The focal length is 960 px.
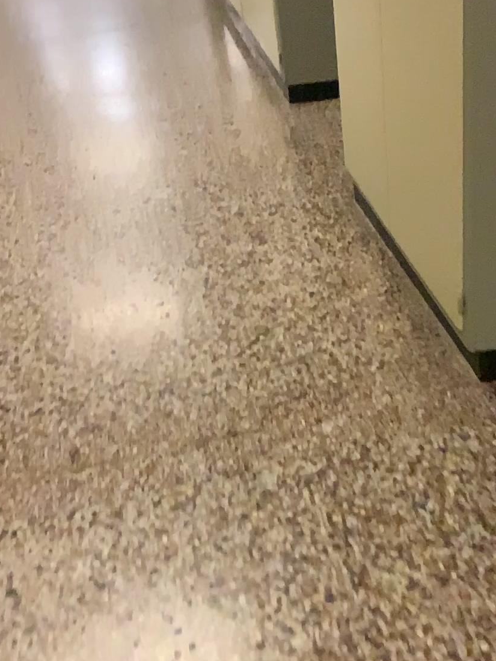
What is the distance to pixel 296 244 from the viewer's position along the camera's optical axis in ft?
10.5

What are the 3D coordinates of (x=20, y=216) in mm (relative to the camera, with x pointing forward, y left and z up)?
(3749, 872, 438)

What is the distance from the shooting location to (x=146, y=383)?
259cm

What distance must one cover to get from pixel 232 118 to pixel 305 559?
115 inches

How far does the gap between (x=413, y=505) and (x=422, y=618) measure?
1.03 ft

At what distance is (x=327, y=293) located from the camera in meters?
2.88

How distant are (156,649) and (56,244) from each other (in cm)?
197

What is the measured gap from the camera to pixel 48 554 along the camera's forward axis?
2.06m

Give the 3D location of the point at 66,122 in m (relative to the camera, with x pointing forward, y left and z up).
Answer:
(4.74, 0.89, 1.02)

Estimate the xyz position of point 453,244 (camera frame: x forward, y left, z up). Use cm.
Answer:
(224, -49, 21)

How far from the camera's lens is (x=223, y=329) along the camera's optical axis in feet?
9.10

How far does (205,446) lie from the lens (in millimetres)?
2313

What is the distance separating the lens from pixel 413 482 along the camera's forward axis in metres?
2.09

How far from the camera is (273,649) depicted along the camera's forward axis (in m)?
1.75

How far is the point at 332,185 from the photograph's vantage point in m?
3.63

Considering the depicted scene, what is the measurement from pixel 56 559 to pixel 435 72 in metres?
1.38
